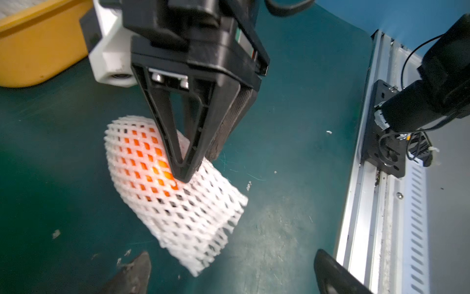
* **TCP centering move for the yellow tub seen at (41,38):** left: 17.1 cm, up: 11.0 cm
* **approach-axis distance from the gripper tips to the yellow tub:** 11.4 cm
